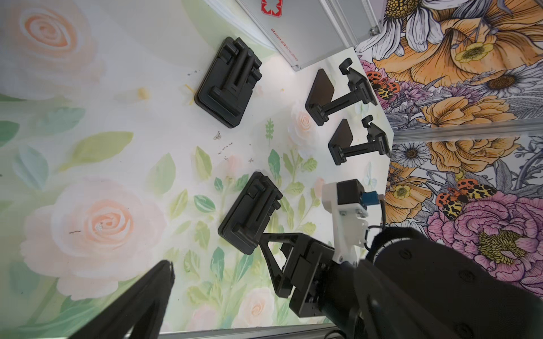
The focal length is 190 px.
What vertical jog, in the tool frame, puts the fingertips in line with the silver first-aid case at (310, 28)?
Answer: 5.2 in up.
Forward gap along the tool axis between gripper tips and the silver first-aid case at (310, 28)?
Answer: 11.9 in.
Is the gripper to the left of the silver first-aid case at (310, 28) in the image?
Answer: Yes.
